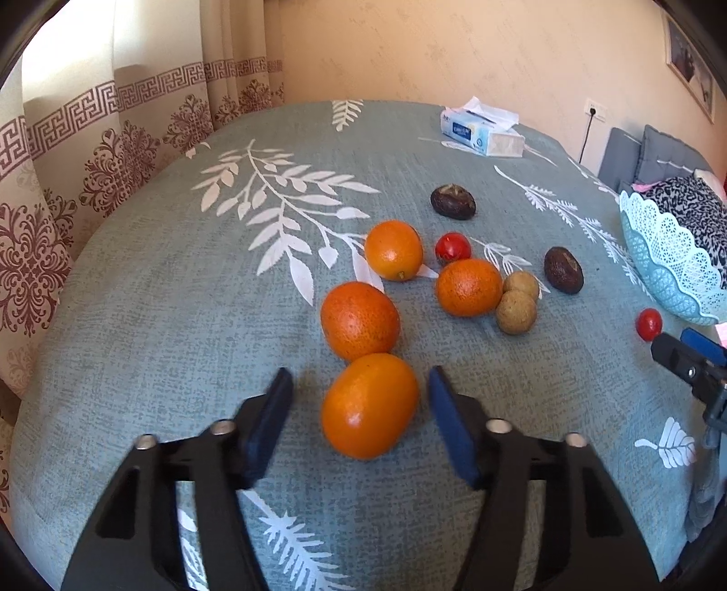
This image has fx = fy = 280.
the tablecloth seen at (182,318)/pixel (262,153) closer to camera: the tablecloth seen at (182,318)
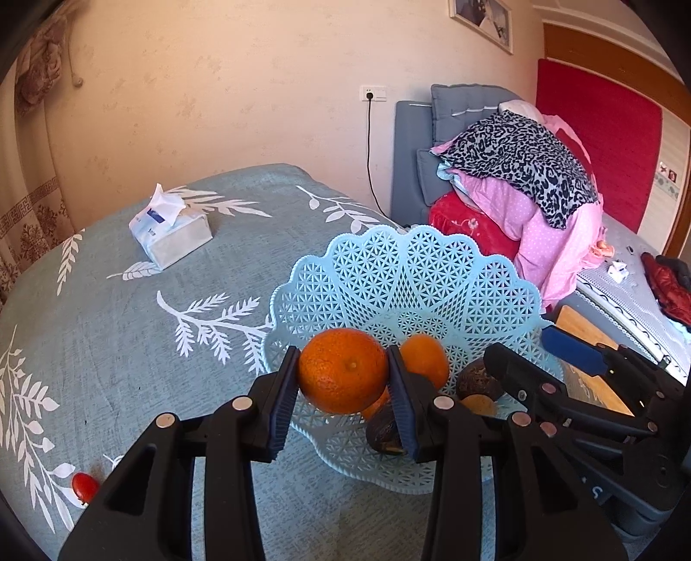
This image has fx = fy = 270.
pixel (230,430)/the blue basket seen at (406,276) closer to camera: pixel (230,430)
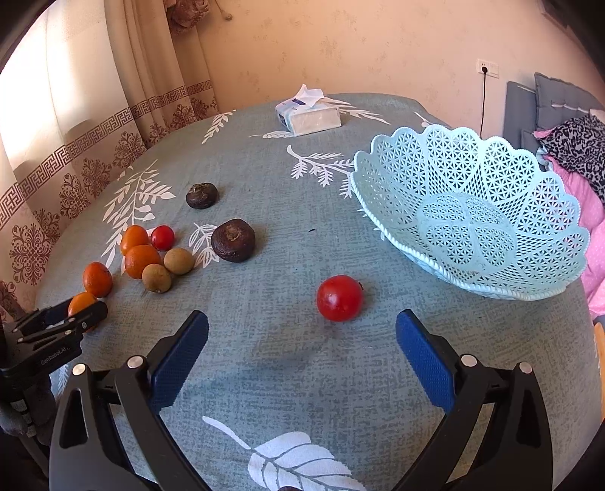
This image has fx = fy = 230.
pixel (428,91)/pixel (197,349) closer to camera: pixel (197,349)
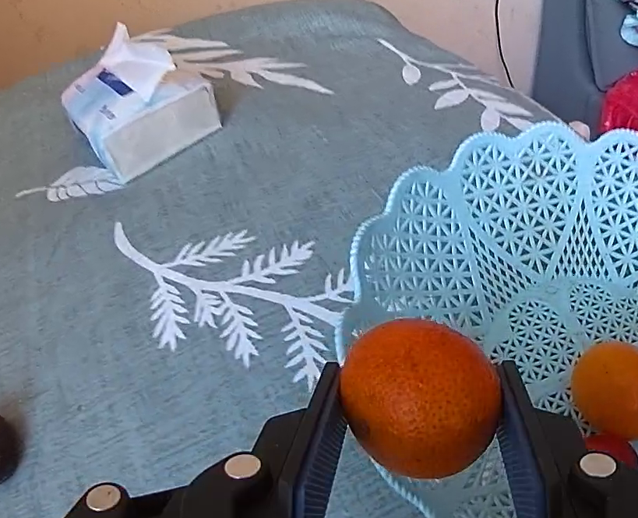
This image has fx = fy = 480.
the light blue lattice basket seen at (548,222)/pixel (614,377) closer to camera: pixel (614,377)
